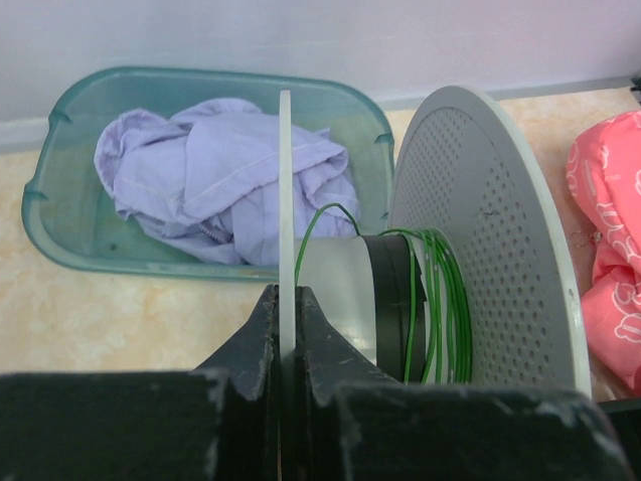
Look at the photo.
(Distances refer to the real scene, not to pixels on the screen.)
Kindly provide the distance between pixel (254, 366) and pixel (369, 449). 5.2 centimeters.
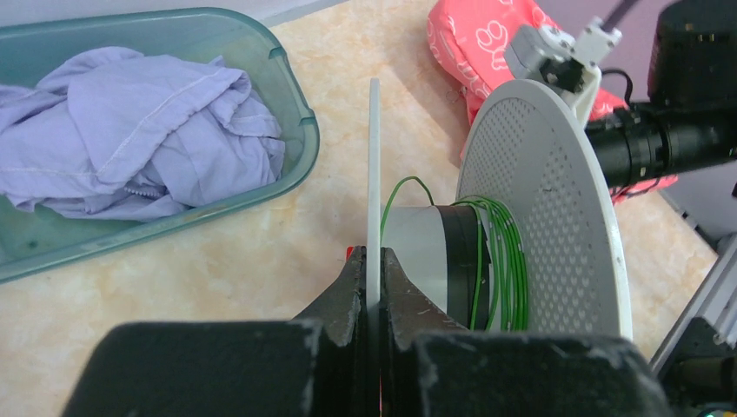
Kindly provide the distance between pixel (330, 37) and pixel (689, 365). 67.1 centimeters.
